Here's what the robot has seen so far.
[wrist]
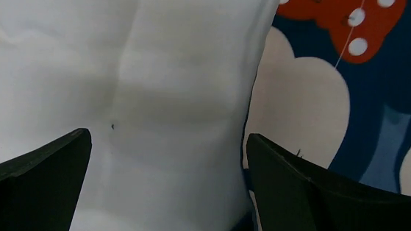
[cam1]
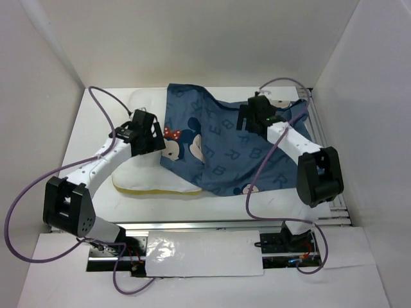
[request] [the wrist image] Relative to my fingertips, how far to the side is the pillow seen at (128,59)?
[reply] Left: 1.0 inches.
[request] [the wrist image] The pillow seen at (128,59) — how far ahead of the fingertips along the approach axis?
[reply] About 2.2 inches.
